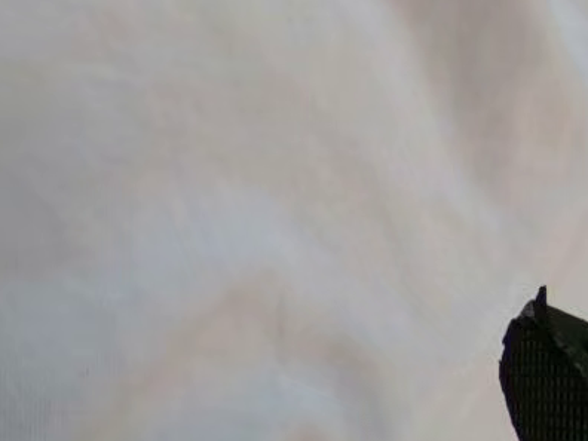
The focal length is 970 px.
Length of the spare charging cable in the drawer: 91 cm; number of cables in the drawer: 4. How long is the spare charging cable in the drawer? The spare charging cable is 91 cm long.
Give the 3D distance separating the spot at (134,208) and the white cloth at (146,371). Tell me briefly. 2.3 cm or so.
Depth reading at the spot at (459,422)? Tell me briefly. Depth: 18.6 cm.
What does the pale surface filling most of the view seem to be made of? It seems to be made of thin, soft fabric.
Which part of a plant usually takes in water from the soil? The roots
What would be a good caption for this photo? A close-up of softly wrinkled pale fabric, with a dark ridged gripper tip in the corner.
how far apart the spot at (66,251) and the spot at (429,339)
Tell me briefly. approx 7.9 cm
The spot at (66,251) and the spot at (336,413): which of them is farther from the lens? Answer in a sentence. It would be the spot at (336,413).
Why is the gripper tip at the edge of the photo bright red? It isn't red; the gripper tip is black.
